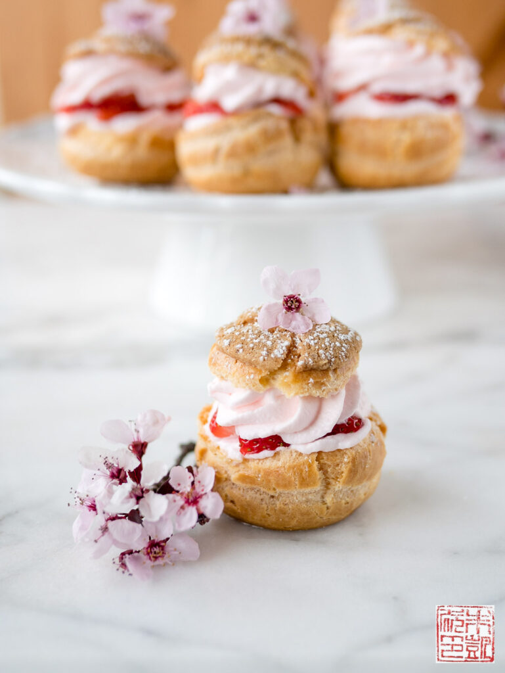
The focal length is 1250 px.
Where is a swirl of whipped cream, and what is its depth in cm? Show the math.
Pixel: (287, 417)
Endpoints: (209, 417), (368, 418)
Apparent size = √((368 − 209)² + (418 − 417)²) = 159 px
Actual size ≈ 4.9 cm
Distance = focal length × actual size / apparent size = 1250 × 4.9 / 159 = 38.5 cm
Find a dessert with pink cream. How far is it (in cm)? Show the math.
Pixel: (289, 412)
Endpoints: (278, 267), (298, 529)
Apparent size = √((298 − 278)² + (529 − 267)²) = 263 px
Actual size ≈ 8.1 cm
Distance = focal length × actual size / apparent size = 1250 × 8.1 / 263 = 38.5 cm
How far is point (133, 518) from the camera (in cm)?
37.3
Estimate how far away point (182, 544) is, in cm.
37.3
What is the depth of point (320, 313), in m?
0.388
